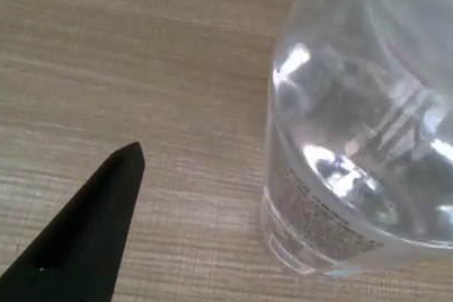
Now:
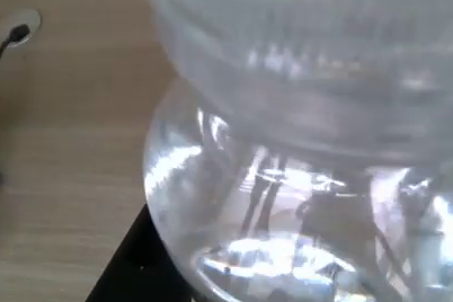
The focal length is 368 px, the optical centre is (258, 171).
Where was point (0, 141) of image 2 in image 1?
out of view
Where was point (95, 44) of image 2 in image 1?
out of view
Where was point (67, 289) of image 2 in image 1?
out of view
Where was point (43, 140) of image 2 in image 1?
out of view
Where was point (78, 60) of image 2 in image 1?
out of view
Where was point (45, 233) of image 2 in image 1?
out of view
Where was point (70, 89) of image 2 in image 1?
out of view
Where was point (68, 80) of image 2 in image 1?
out of view
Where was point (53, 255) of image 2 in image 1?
out of view
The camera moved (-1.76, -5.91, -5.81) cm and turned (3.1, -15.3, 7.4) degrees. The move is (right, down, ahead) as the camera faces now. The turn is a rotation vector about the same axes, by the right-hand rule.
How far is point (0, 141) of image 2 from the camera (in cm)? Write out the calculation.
Match in image 1: out of view, so can't triangulate
Depth ≈ 35.2 cm
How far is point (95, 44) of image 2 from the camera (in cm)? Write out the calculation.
Match in image 1: out of view, so can't triangulate
Depth ≈ 38.6 cm
